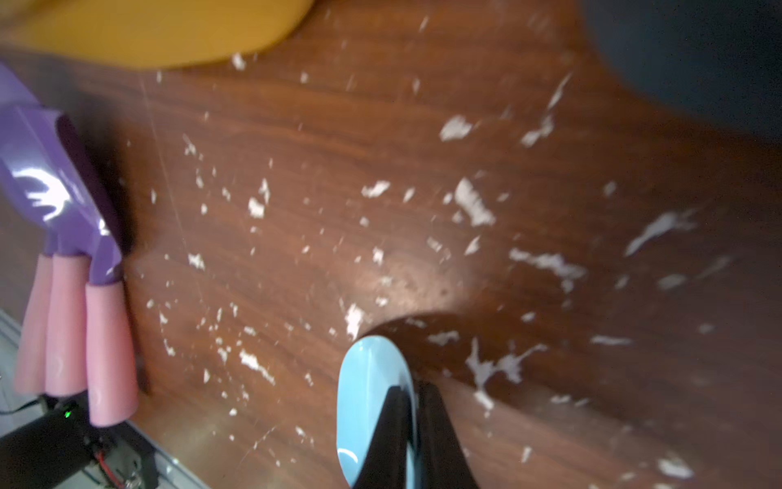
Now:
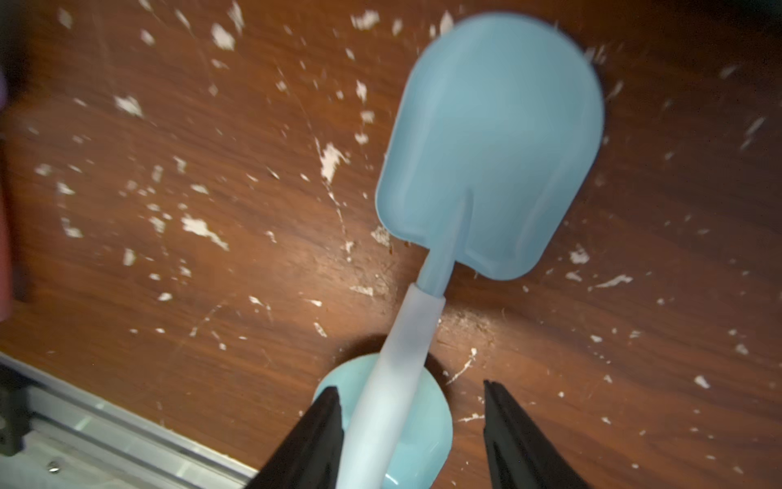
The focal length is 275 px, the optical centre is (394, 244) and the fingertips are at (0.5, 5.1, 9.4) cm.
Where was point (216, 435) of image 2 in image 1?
out of view
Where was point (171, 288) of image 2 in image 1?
[236, 406]
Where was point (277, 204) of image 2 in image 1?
[311, 352]
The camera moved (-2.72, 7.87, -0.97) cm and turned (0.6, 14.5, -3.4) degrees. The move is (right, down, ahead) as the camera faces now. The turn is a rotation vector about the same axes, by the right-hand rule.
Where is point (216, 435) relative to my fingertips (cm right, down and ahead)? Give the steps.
In image 1: out of view, so can't triangulate
Estimated depth: about 18.3 cm
Right of the camera: about -11.9 cm
Down from the camera: about 11.9 cm
From the fingertips = (right, down, depth) - fingertips = (-11.9, 11.9, 18.3) - (0.5, 5.1, 9.4) = (-12.4, 6.8, 8.9) cm
Is that point where the fingertips would close? no
